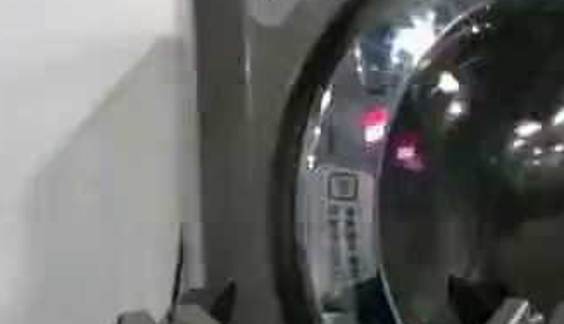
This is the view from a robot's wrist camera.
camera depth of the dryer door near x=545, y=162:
58.8 cm
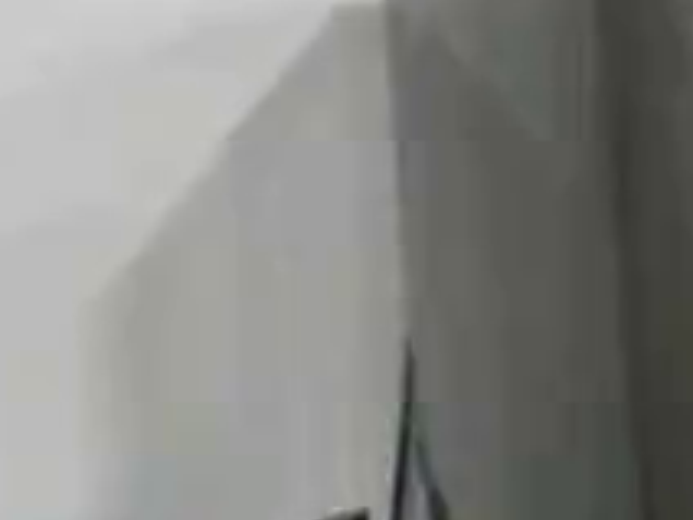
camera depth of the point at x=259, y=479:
115.8 cm
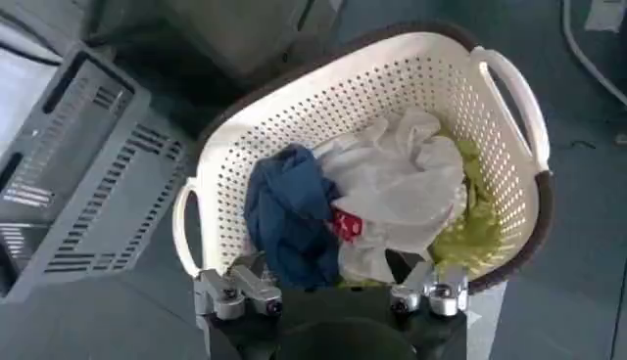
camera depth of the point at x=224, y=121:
47.1 cm
